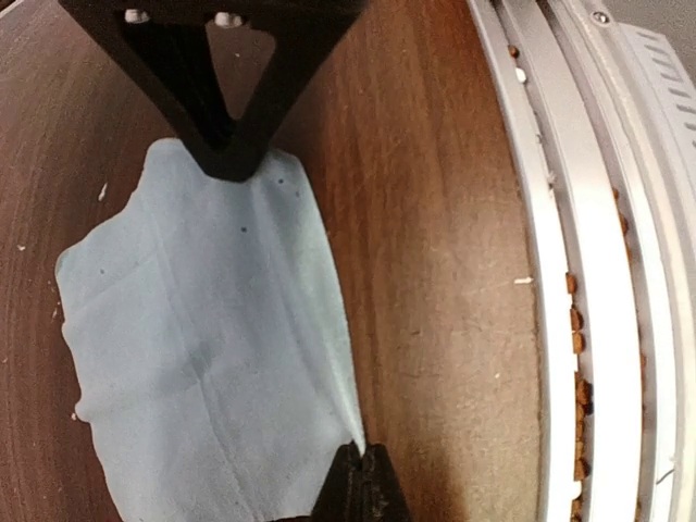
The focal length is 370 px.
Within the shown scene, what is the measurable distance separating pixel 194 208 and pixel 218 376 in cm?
6.6

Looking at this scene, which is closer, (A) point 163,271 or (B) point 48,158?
(A) point 163,271

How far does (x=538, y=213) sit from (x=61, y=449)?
0.22m

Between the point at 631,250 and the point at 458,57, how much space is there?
111mm

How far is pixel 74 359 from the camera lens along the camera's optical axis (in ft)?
0.41

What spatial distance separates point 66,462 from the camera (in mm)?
113

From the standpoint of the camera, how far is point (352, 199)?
0.423 feet

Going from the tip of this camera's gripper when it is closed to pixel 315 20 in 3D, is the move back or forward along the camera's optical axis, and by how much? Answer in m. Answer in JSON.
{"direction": "back", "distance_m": 0.043}

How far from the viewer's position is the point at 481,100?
13.5cm

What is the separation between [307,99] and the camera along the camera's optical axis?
14.3 cm

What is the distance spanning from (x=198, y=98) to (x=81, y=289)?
0.344 ft

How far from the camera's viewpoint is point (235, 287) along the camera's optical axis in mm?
123

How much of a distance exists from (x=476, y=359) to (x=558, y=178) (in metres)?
0.08

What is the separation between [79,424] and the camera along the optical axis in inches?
4.61

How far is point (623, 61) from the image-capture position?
0.434 ft

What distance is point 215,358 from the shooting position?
117 millimetres

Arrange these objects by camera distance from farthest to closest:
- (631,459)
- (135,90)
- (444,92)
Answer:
(135,90)
(444,92)
(631,459)

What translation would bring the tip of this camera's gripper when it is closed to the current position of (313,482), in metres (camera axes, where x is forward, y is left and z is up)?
(0.009, 0.015, -0.013)

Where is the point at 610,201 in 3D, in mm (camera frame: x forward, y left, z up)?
(118, -99, 28)

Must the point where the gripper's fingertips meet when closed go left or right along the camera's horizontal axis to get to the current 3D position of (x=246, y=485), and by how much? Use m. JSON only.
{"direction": "left", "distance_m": 0.038}

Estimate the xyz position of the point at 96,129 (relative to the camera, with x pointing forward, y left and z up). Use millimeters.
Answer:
(156, 143, 78)

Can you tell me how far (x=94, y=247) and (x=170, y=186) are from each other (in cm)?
4.6

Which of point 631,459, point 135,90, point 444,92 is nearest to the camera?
point 631,459

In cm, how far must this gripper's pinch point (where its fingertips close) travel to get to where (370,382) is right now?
2.7

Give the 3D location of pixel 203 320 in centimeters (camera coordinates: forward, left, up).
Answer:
(12.1, 5.4, -1.7)

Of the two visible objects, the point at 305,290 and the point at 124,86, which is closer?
the point at 305,290

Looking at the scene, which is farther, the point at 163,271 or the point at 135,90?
the point at 135,90
